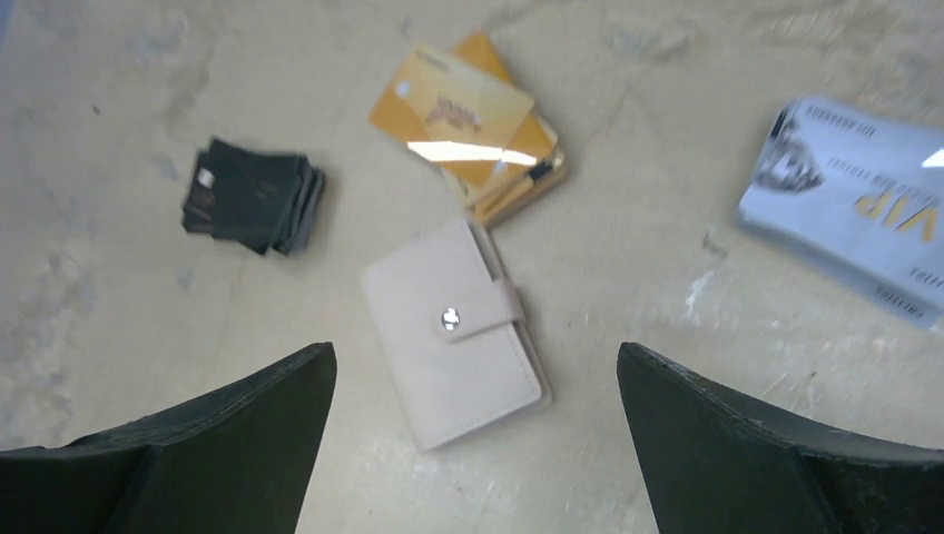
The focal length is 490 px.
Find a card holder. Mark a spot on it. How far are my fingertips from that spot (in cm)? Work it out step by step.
Where the fingertips would meet: pixel (474, 359), depth ≈ 14.8 cm
Card holder: pixel (446, 312), depth ≈ 25.1 cm
Ahead = object depth − fingertip depth = 25.1 − 14.8 = 10.3 cm
Right of the fingertips ≈ -1.6 cm
Down from the fingertips ≈ -0.6 cm
Distance = √(ahead² + right² + down²) = √(10.3² + (-1.6)² + (-0.6)²) = 10.4 cm
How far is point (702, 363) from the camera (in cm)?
22.0
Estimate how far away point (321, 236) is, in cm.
30.7
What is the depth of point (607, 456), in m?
0.229
